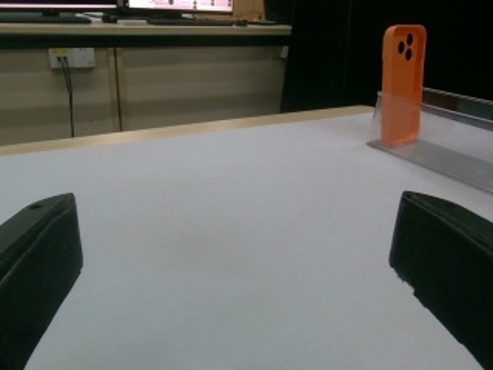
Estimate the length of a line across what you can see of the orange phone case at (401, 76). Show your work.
Physical size ≈ 15.7 cm
Edge pixels: (397, 144), (405, 24)
Size in pixels = √((405 - 397)² + (144 - 24)²) = 120 px
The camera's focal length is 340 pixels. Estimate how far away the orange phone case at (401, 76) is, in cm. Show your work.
Distance = focal length × physical size / size in pixels = 340 × 15.7 / 120 = 44.5 cm
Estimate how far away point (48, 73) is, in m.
1.324
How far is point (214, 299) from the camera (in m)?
0.214
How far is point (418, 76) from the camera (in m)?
0.459
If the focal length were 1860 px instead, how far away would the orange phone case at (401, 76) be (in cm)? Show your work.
Distance = focal length × physical size / size in pixels = 1860 × 15.7 / 120 = 243.3 cm
